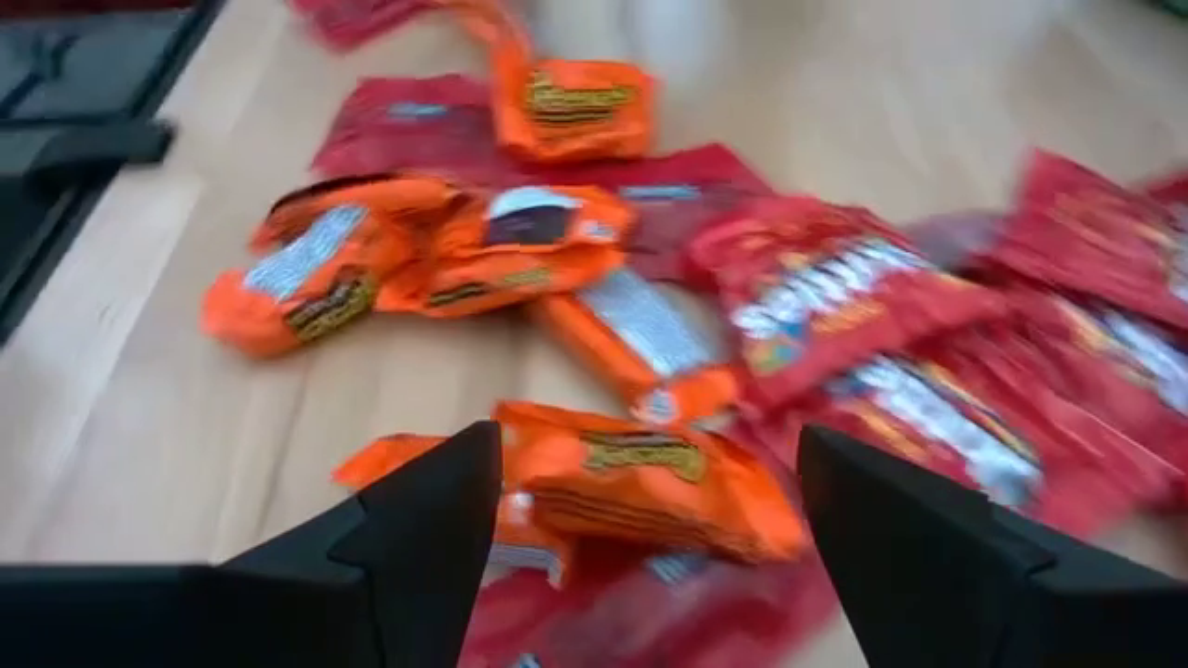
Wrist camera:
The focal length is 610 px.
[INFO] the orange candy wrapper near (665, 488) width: 26 mm
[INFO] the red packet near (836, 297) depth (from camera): 161 mm
